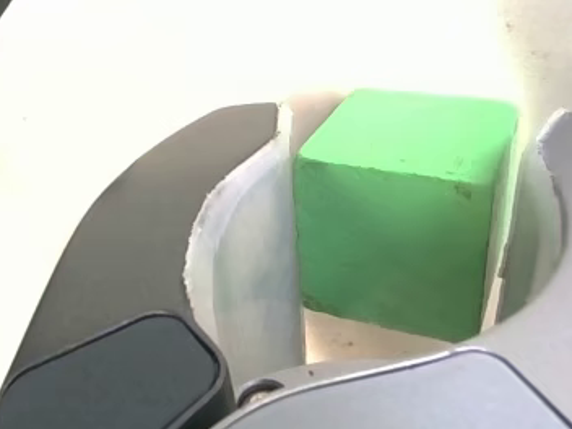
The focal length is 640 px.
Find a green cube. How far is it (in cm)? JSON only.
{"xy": [395, 177], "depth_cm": 12.1}
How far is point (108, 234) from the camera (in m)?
0.087
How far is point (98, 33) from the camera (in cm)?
18.5
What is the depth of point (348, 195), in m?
0.127
